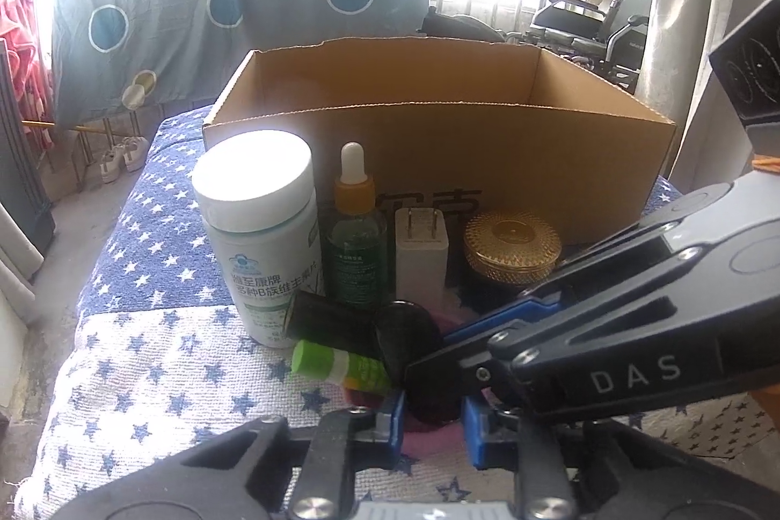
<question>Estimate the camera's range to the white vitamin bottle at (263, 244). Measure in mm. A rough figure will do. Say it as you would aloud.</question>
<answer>one hundred fifty-two millimetres</answer>
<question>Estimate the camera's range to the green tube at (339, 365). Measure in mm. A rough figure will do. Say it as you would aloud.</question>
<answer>one hundred fifty-one millimetres</answer>
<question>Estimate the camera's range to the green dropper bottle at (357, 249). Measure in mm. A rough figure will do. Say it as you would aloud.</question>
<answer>two hundred four millimetres</answer>
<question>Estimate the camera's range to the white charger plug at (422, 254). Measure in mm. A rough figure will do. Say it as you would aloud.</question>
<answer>two hundred eight millimetres</answer>
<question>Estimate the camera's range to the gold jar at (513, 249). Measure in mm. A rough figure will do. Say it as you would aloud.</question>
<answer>two hundred eighteen millimetres</answer>
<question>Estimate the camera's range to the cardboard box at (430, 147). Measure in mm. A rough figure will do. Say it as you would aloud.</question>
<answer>two hundred nine millimetres</answer>
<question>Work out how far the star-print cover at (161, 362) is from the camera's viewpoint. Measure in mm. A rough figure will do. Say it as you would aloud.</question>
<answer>one hundred ninety-two millimetres</answer>
